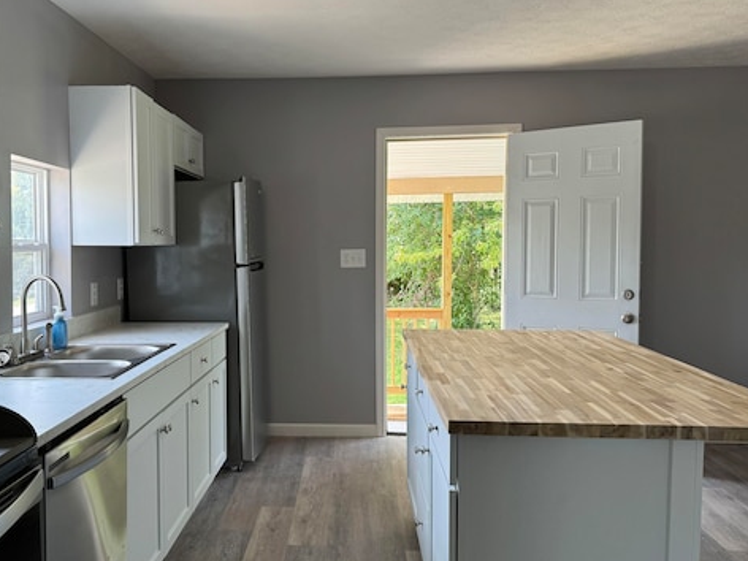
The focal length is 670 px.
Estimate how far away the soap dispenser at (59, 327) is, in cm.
276.8
